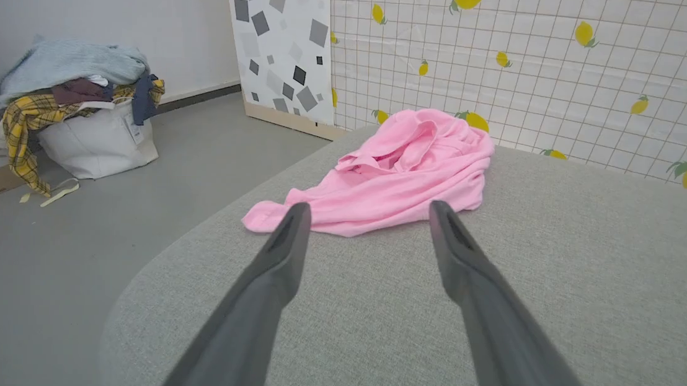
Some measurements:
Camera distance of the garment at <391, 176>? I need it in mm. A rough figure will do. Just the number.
315
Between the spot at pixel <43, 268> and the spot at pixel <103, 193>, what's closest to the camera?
spot at pixel <43, 268>
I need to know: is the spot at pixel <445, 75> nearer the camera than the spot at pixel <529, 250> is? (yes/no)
No.
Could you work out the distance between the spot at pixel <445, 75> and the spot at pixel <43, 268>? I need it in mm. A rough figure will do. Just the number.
1231
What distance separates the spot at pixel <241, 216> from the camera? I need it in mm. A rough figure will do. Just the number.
352
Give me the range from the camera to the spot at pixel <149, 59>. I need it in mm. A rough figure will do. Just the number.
1490
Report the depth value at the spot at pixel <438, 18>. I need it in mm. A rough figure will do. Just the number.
861
